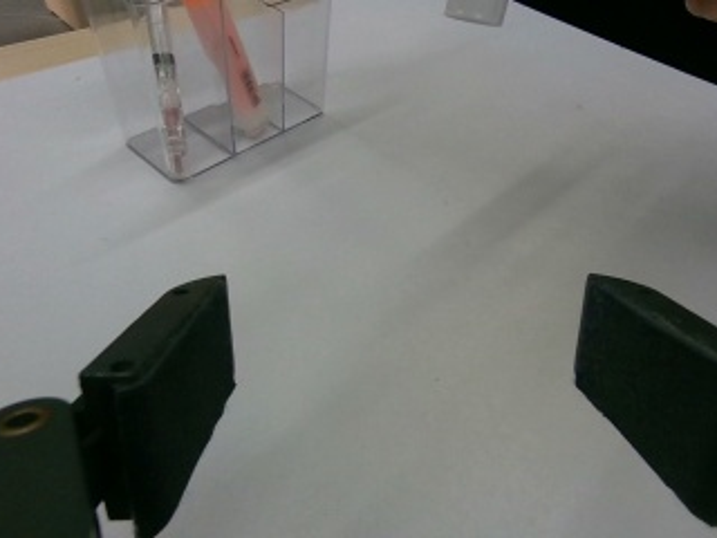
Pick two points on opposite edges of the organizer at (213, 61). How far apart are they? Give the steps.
True size ≈ 13.3 cm
Edge pixels: (110, 90), (323, 90)
Size in the image = 323 - 110 = 213 px
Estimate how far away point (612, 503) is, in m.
0.191
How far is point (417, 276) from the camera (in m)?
0.259
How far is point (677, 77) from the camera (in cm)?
47.4
